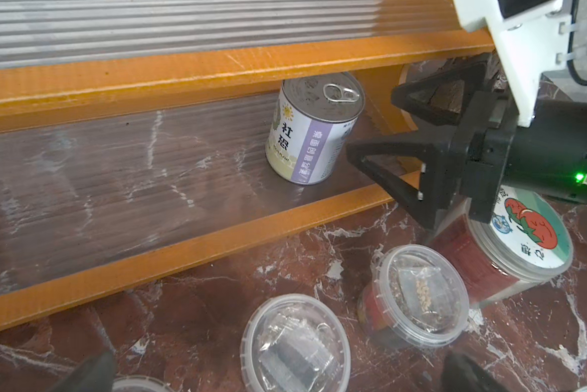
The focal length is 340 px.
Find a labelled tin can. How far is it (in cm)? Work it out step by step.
Position in the image: (312, 132)
Endpoints: (273, 116), (347, 134)
Size in pixels = sqrt((347 - 273)**2 + (134 - 116)**2) = 76 px
True size ~ 6.6 cm
Depth = focal length * true size / size in pixels = 340 * 6.6 / 76 = 29.5 cm
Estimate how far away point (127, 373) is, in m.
0.24
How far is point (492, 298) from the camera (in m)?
0.30
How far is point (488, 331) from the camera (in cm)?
31.0
